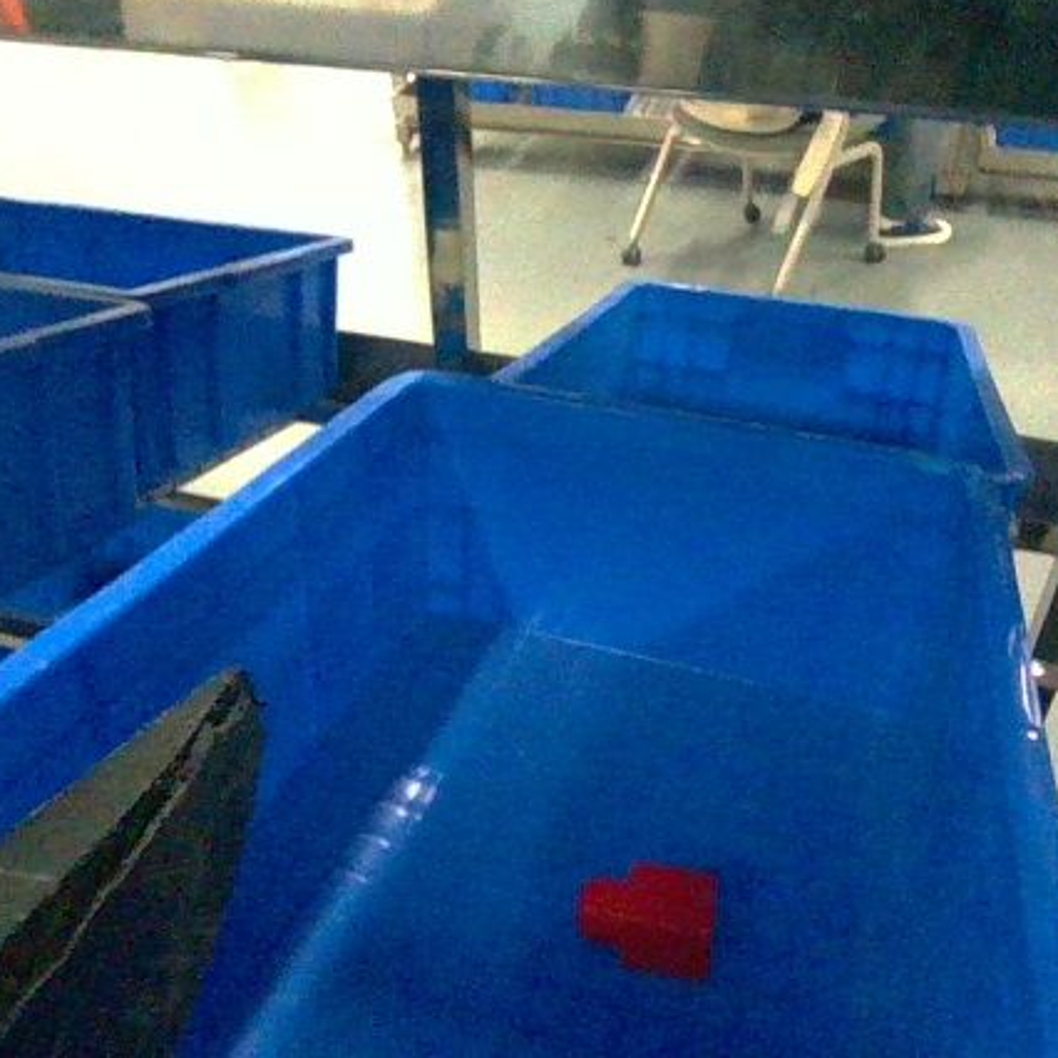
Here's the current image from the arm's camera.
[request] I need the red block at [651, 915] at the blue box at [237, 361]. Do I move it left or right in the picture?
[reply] left
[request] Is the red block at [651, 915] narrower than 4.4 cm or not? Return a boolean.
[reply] false
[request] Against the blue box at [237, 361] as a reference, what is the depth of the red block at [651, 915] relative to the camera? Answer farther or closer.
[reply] closer
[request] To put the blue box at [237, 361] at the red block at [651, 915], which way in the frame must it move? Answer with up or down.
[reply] down
